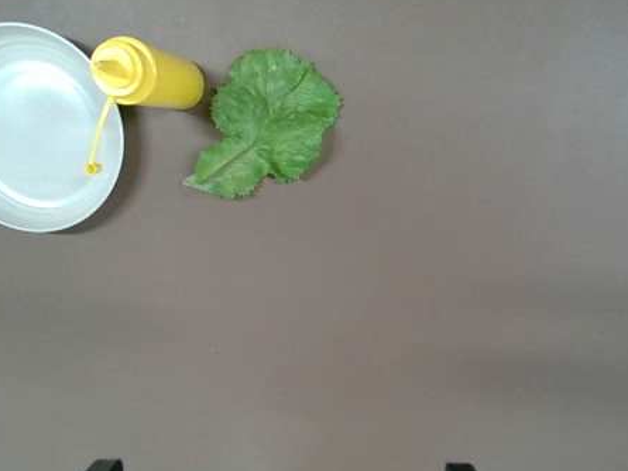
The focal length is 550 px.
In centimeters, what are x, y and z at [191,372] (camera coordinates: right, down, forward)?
(-13.7, 15.4, 60.2)

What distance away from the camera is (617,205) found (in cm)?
52.2

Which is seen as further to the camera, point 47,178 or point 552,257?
point 47,178

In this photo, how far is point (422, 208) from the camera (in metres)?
0.54

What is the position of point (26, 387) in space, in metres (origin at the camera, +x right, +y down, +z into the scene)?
(-0.335, 0.177, 0.627)

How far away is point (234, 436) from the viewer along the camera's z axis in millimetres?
611

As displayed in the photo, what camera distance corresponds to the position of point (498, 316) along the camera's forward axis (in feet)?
1.81

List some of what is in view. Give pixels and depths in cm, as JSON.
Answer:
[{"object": "lettuce leaf", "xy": [261, 124], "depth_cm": 53.1}]

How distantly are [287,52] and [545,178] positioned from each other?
0.27 m

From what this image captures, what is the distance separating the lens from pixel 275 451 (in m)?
0.61

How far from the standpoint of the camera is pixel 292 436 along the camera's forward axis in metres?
0.60

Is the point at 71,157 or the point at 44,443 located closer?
the point at 71,157

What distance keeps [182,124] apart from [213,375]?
27.0cm

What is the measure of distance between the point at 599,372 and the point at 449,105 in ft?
1.04

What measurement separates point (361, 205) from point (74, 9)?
33.4 centimetres

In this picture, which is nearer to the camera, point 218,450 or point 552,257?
point 552,257

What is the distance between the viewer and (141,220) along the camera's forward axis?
57.6 cm

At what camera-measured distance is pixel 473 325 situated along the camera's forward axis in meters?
0.56
